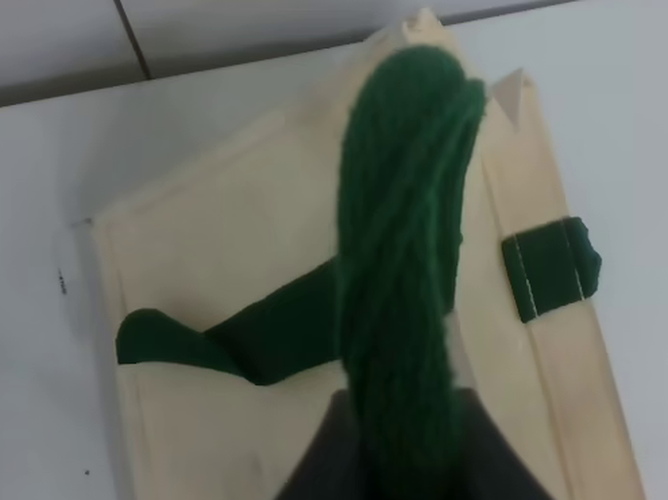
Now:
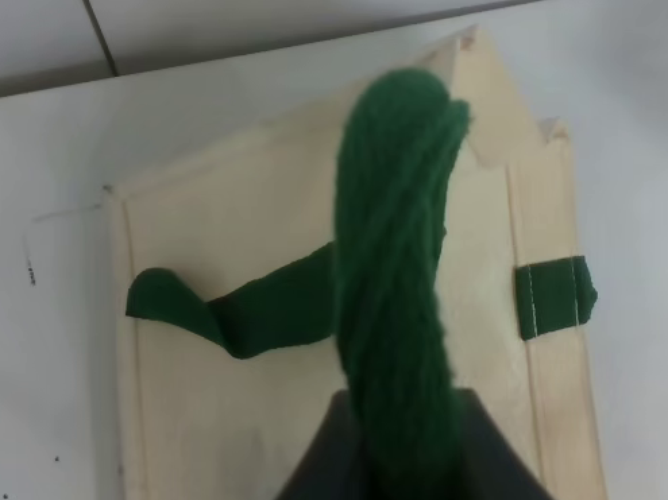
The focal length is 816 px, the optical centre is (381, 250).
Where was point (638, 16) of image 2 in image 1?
out of view
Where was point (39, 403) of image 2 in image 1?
[68, 415]
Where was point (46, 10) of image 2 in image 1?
[76, 13]
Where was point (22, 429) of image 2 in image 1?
[50, 441]
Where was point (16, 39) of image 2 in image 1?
[46, 43]
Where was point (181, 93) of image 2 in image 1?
[212, 97]
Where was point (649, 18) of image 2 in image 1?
out of view
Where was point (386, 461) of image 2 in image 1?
on the gripper
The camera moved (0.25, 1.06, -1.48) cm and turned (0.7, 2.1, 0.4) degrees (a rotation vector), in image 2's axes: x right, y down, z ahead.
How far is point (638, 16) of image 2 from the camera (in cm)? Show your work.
Same point in image 1: out of view, so can't triangulate
Estimated depth ~ 48.9 cm
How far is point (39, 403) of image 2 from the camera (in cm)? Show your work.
Same point in image 1: (68, 415)
Lens distortion: small
With the camera's turn undone = (68, 415) rotated by (-0.7, -2.1, -0.4) degrees = (34, 430)
Shift in y = 430 - 403 = 27 px
Pixels from centre = 430 - 250 = 180 px
Depth = (focal length * move down - pixels from centre * move ahead) / shift = (816 * 1.06 - 180 * (-1.48)) / 27 = (864.96 - (-266.4)) / 27 = 1131.36 / 27 = 41.9 cm
